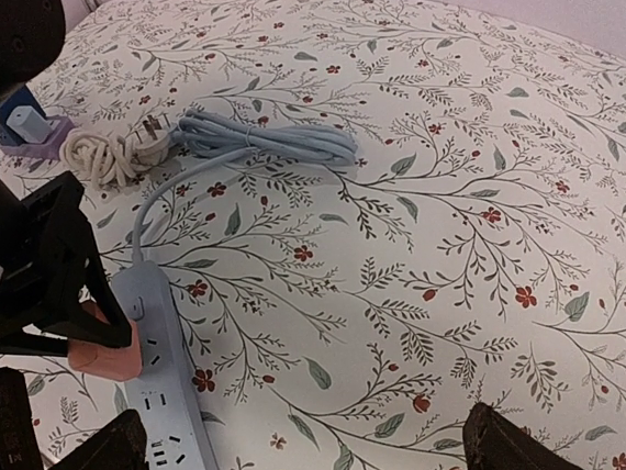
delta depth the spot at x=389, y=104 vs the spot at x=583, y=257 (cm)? 10.2 cm
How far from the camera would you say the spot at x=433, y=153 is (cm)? 33.2 cm
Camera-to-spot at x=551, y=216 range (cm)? 28.8 cm
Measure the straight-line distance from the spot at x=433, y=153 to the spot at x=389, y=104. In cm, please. 7.6 cm
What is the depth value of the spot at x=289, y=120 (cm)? 36.9 cm
